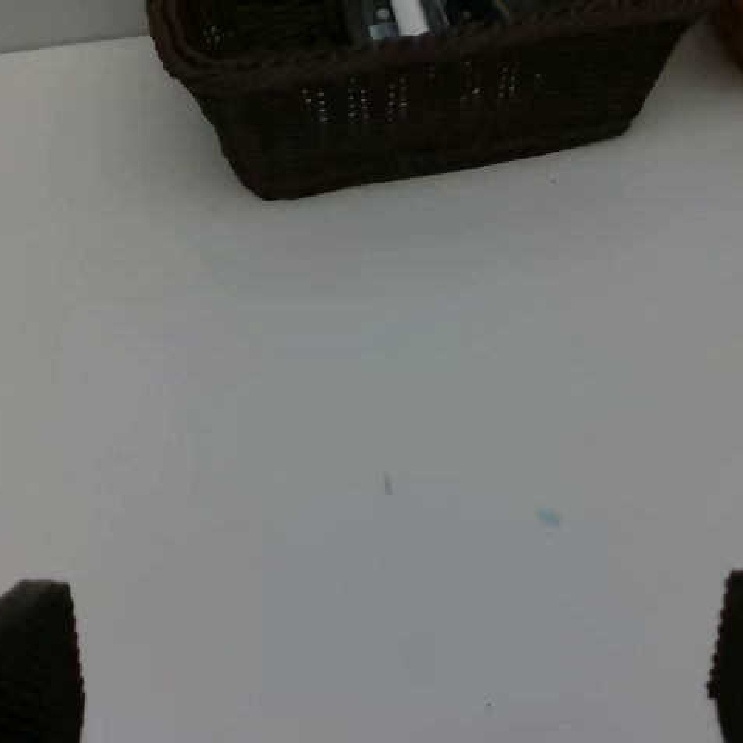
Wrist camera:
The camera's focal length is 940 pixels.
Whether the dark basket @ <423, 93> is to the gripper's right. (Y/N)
Y.
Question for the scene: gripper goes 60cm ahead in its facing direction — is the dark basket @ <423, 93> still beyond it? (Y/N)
N.
